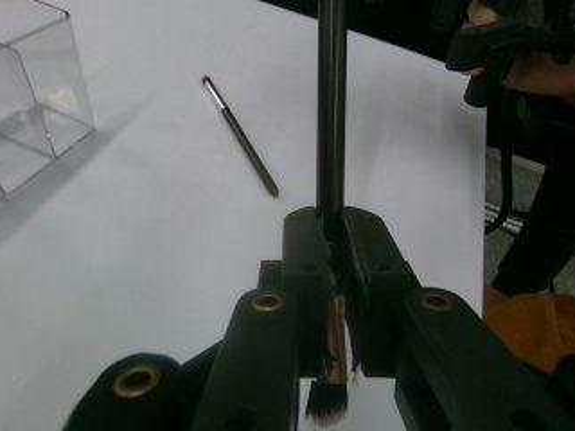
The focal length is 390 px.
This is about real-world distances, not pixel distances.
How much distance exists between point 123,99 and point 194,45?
116mm

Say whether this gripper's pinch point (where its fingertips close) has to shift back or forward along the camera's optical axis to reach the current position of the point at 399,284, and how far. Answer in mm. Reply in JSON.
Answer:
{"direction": "back", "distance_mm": 38}

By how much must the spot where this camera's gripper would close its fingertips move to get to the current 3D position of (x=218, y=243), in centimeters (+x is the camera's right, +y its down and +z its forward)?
(-5.6, 1.0, 13.7)

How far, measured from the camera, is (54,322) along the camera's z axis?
0.660 ft

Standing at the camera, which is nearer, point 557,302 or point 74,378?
point 74,378

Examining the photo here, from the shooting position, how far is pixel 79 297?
212mm

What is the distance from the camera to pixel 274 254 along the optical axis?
9.98 inches

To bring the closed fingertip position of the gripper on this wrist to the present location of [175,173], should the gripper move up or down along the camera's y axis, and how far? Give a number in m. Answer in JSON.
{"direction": "up", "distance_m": 0.038}

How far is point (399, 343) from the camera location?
0.072 metres

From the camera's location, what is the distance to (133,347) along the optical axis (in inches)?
7.90

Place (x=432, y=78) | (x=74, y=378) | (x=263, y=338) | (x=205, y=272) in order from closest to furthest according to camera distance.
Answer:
(x=263, y=338), (x=74, y=378), (x=205, y=272), (x=432, y=78)

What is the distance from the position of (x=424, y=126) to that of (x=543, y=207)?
16.3 centimetres

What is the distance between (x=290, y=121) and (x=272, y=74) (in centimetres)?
7.4

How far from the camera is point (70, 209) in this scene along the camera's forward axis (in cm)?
24.7

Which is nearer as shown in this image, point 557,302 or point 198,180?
point 198,180

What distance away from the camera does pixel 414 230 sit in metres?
0.290

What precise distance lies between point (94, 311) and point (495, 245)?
1.282 m

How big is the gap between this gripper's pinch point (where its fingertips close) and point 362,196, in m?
0.197

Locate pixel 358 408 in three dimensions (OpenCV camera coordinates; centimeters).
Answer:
(3.7, 10.0, 20.1)

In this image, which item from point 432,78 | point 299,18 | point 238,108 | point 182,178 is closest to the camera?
point 182,178

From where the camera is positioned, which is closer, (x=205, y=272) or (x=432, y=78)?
(x=205, y=272)

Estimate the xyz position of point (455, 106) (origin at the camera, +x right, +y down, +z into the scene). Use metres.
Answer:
(0.182, -0.118, 0.418)

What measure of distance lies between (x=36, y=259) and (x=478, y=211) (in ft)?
1.035

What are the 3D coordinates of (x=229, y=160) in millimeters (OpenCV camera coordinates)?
(-45, -42, 301)

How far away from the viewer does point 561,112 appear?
339 mm

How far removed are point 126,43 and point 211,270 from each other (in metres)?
0.266

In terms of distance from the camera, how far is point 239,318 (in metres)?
0.066
